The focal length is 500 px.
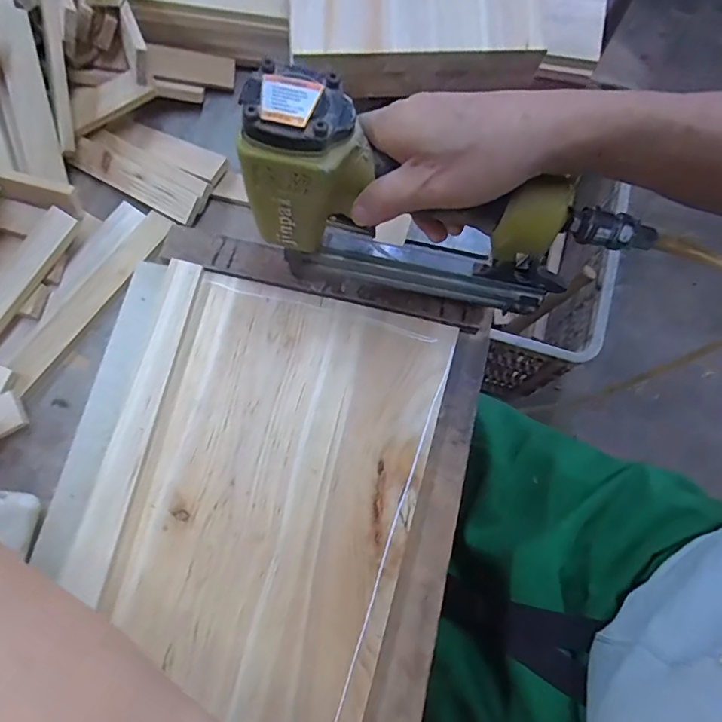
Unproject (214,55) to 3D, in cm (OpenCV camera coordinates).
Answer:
(-14.5, -30.2, 49.0)

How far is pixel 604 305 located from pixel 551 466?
0.45 meters

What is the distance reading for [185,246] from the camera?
429 millimetres

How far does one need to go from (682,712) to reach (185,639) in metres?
0.29

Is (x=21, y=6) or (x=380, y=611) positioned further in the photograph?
(x=21, y=6)

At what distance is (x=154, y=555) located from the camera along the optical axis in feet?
1.17

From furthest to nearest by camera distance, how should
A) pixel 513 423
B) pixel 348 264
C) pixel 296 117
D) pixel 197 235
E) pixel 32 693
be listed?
pixel 513 423 → pixel 197 235 → pixel 348 264 → pixel 296 117 → pixel 32 693

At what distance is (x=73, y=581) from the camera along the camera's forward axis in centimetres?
33.8

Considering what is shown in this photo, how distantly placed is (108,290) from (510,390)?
0.83 metres

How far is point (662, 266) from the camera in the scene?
3.665 ft

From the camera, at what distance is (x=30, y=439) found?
1.271 feet

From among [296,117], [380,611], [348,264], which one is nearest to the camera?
[296,117]

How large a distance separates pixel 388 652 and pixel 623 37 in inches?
62.58

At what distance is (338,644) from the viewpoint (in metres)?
0.34

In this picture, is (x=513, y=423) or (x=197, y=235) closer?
(x=197, y=235)

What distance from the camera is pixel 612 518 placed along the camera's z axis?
0.44 m

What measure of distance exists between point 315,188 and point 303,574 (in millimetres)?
260

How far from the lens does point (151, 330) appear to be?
1.316 ft

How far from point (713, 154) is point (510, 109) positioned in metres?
0.11

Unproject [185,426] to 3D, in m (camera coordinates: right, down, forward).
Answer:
(-0.135, 0.051, 0.384)

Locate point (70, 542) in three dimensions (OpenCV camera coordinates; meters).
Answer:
(-0.203, 0.127, 0.347)

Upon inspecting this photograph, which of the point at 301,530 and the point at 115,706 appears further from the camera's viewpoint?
the point at 301,530

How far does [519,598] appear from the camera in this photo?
1.341ft
